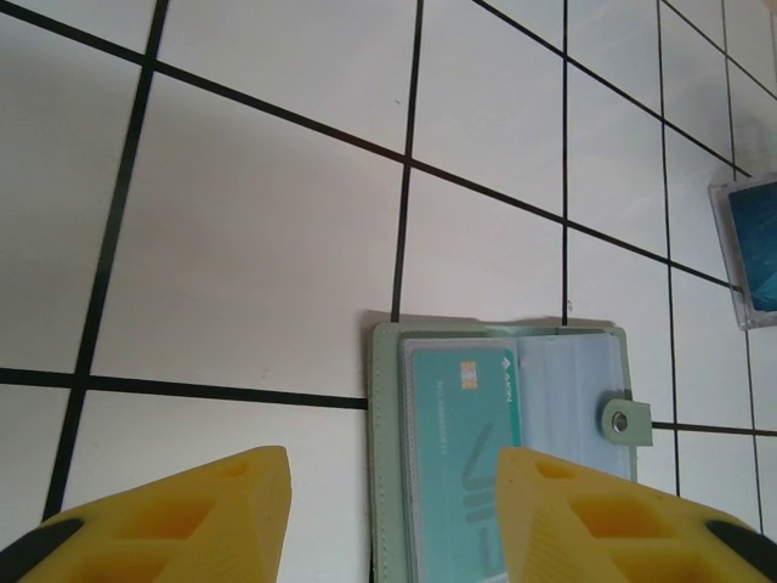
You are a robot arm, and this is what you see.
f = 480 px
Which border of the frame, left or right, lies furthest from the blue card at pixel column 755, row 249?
left
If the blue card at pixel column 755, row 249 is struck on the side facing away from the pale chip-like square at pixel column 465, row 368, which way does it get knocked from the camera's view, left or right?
left
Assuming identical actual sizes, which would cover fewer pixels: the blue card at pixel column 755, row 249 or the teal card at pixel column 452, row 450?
the blue card
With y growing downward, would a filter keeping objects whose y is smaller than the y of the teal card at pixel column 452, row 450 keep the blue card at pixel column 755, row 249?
yes
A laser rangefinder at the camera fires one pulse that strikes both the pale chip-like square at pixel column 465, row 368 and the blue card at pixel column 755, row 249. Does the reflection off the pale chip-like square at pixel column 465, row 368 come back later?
no
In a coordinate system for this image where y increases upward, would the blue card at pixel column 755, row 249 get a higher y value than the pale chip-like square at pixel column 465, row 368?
yes
